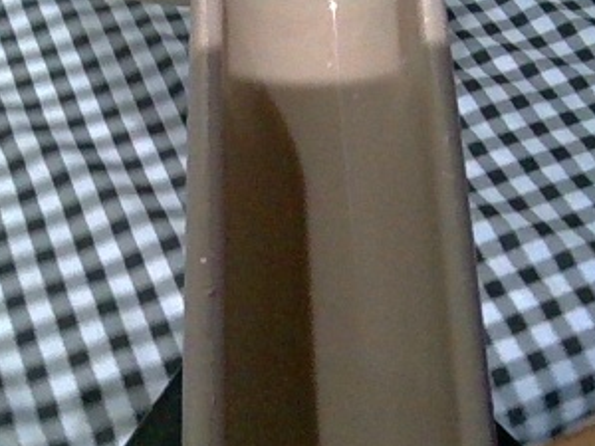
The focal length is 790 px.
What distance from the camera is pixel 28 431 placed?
35.2 cm

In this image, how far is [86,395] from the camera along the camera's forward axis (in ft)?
1.19

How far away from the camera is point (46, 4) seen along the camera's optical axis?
0.50 metres

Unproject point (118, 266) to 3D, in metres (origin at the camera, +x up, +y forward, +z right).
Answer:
(-0.022, 0.402, -0.092)

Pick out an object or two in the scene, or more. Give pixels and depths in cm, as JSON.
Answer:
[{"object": "pale pink plastic dustpan", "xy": [328, 223], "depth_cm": 10.1}]

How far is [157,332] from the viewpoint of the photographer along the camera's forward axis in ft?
1.26

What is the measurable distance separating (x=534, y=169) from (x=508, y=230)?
0.155 feet

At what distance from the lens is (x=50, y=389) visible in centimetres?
36.4

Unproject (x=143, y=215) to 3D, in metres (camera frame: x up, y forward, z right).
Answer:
(0.004, 0.415, -0.081)

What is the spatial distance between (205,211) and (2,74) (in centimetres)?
43.4

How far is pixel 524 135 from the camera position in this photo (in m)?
0.47

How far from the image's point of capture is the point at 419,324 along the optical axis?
8.4cm

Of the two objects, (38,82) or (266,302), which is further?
(38,82)

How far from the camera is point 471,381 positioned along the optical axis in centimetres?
7.4

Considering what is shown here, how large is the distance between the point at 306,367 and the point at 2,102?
1.330 feet

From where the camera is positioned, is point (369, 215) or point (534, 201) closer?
point (369, 215)

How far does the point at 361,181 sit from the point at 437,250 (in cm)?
2.1

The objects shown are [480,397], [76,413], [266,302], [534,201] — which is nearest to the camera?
[480,397]
